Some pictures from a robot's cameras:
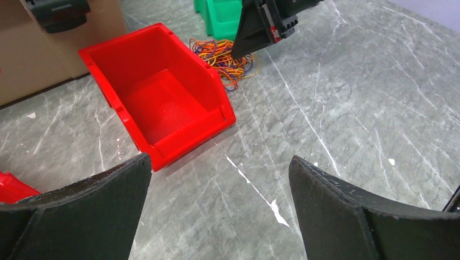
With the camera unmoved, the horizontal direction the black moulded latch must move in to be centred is right.
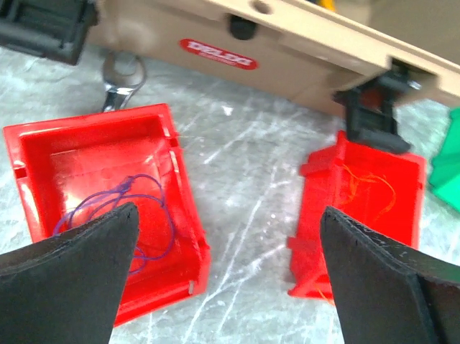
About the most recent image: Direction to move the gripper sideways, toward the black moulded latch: left.
